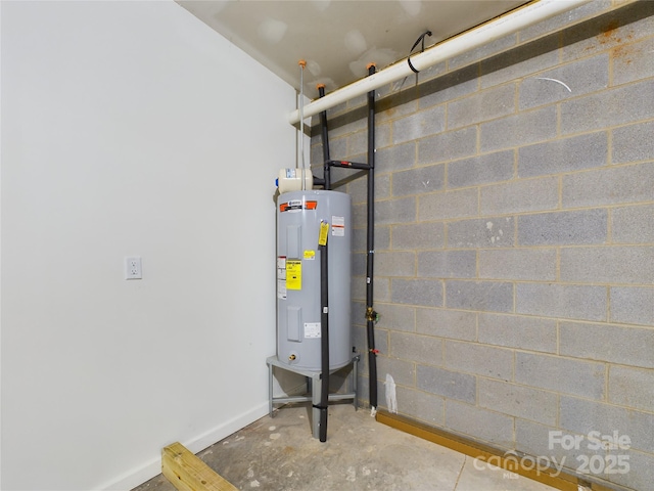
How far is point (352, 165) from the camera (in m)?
2.033
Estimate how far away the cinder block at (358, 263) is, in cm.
220.3
